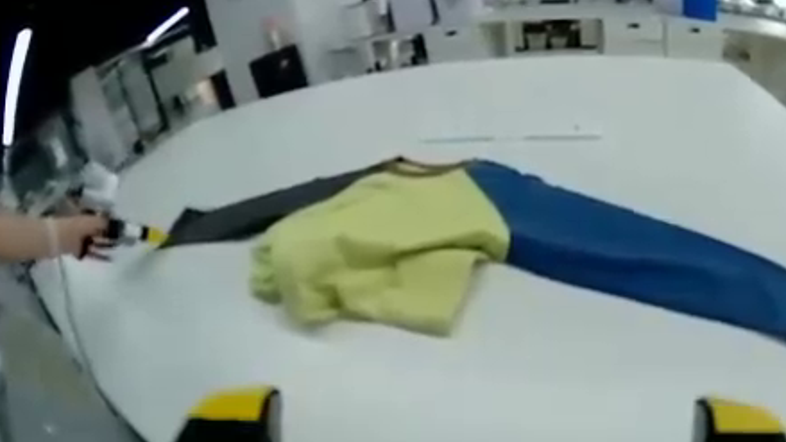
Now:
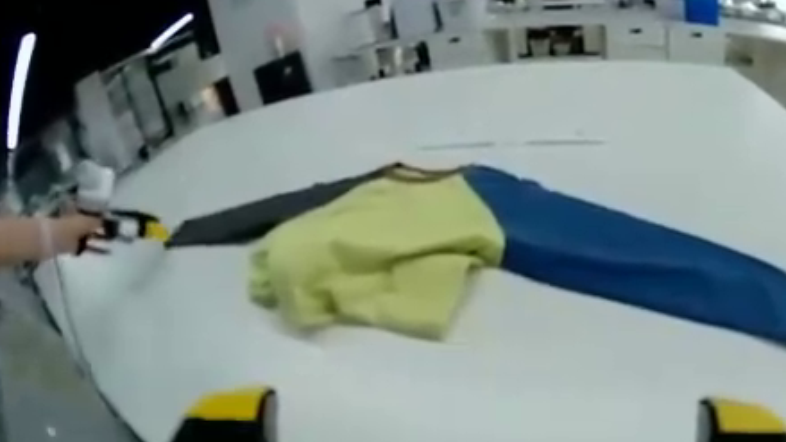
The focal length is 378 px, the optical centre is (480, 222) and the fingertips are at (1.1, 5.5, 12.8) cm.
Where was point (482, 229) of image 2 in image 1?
[486, 225]
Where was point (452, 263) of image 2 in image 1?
[457, 259]
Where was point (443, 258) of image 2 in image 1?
[447, 253]
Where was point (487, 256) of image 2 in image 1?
[492, 251]
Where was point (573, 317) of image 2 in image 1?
[577, 313]
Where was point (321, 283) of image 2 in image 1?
[326, 278]
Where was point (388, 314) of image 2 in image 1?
[393, 310]
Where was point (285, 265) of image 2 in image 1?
[289, 260]
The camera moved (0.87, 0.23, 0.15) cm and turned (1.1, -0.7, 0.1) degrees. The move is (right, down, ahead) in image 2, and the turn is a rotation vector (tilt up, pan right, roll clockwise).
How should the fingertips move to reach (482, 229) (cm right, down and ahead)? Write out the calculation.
In image 1: (486, 225)
Lens distortion: small
Corrected for the turn = (486, 225) rotated by (-1.1, 0.7, -0.1) degrees = (491, 232)
Parallax in x = 491 - 482 = 9 px, too small to triangulate
Estimated depth ≈ 39.1 cm
Right of the camera = (x - centre x) * depth / focal length = (482 - 480) * 39.1 / 378 = 0.2 cm
Down from the camera = (y - centre y) * depth / focal length = (229 - 222) * 39.1 / 378 = 0.7 cm
Offset = (right, down, depth) - fingertips = (0.2, 0.7, 39.1) - (1.1, 5.5, 12.8) = (-0.9, -4.8, 26.3) cm
Between the fingers? no
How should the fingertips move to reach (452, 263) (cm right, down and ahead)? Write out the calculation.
In image 1: (457, 259)
Lens distortion: small
Corrected for the turn = (457, 259) rotated by (-1.1, 0.7, -0.1) degrees = (462, 266)
Parallax in x = 462 - 452 = 10 px
Pixels from centre = 462 - 480 = -18 px
Depth = (focal length * move right - pixels from centre * move ahead) / parallax = (378 * 0.87 - (-18) * 0.15) / 10 = (328.86 - (-2.7)) / 10 = 331.56 / 10 = 33.2 cm
Right of the camera = (x - centre x) * depth / focal length = (452 - 480) * 33.2 / 378 = -2.5 cm
Down from the camera = (y - centre y) * depth / focal length = (263 - 222) * 33.2 / 378 = 3.6 cm
Offset = (right, down, depth) - fingertips = (-2.5, 3.6, 33.2) - (1.1, 5.5, 12.8) = (-3.6, -1.9, 20.4) cm
Between the fingers? no
